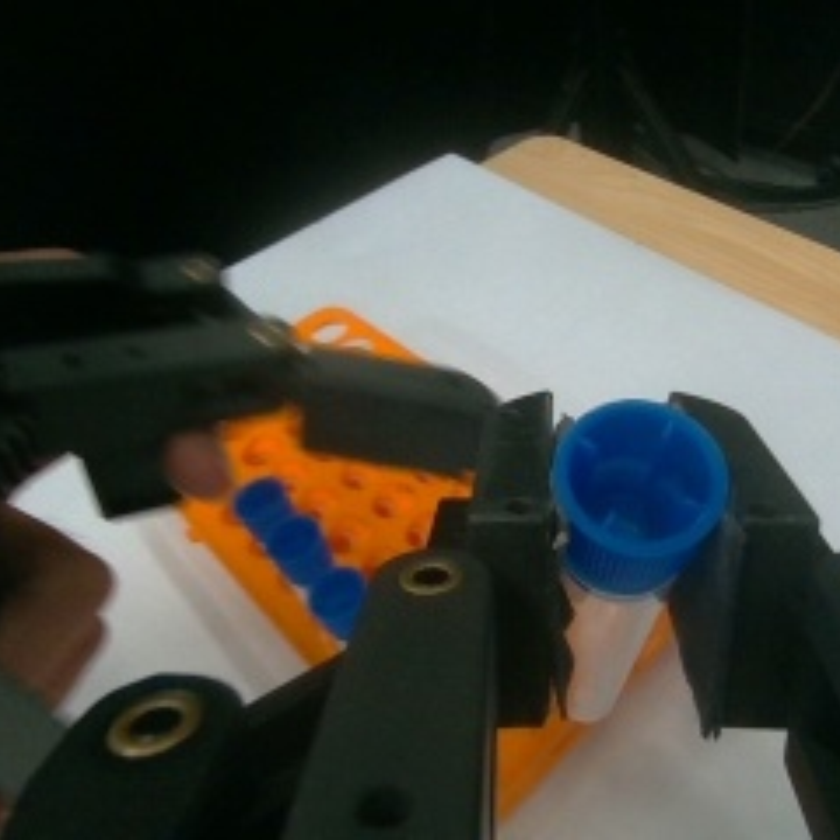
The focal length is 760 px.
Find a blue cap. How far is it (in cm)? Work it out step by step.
Location: (642, 481)
Edge pixels: (640, 400), (640, 593)
Span in pixels = 593 - 400 = 193 px
Physical span ≈ 2.2 cm
Distance = focal length * physical span / span in pixels = 760 * 2.2 / 193 = 8.7 cm
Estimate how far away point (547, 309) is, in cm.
45.6
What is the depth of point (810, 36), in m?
1.36
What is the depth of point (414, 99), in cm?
126.9
